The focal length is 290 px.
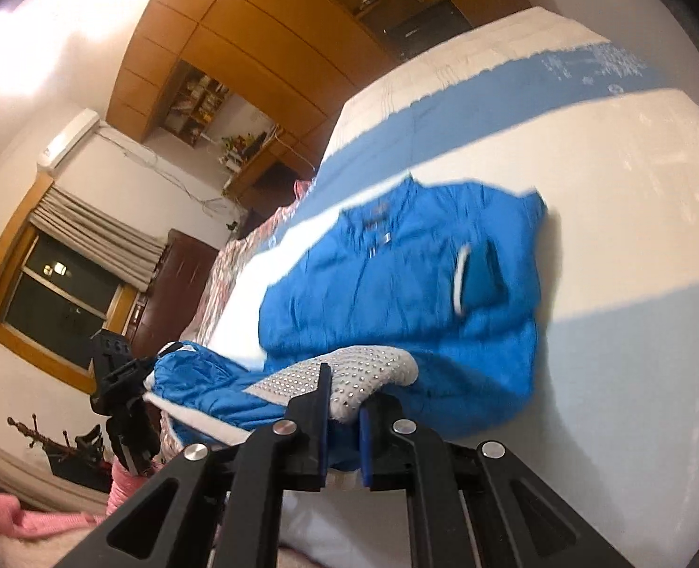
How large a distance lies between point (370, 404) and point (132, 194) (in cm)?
304.2

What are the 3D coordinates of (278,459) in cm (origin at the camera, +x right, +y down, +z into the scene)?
(-1.8, 4.6, 6.4)

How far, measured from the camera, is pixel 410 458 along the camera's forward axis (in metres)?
0.067

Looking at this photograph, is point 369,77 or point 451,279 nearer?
point 451,279

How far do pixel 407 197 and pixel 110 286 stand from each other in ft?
8.635

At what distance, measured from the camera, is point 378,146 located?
0.652 metres

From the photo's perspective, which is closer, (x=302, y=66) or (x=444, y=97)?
(x=444, y=97)

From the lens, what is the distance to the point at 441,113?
1.758 ft

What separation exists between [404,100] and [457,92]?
20.0cm

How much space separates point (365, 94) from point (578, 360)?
1144 millimetres

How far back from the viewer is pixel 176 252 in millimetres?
2289

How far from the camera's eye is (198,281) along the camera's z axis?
2384 millimetres

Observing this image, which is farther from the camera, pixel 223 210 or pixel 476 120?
pixel 223 210

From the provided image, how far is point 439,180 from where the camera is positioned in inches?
17.39

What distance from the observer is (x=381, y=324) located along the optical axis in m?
0.332

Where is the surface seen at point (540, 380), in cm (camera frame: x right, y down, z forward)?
(17.7, 8.6, 21.3)

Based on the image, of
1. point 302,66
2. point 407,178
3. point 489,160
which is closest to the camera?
point 489,160

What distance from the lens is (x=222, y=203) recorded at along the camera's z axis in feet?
9.203

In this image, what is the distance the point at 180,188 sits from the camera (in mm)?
2494

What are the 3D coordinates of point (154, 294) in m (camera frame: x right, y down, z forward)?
(-1.687, 0.073, 2.095)

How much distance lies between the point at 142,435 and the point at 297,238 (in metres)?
0.559

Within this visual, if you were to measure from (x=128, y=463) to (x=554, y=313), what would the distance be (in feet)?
1.869

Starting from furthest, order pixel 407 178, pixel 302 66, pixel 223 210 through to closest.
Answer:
pixel 223 210
pixel 302 66
pixel 407 178
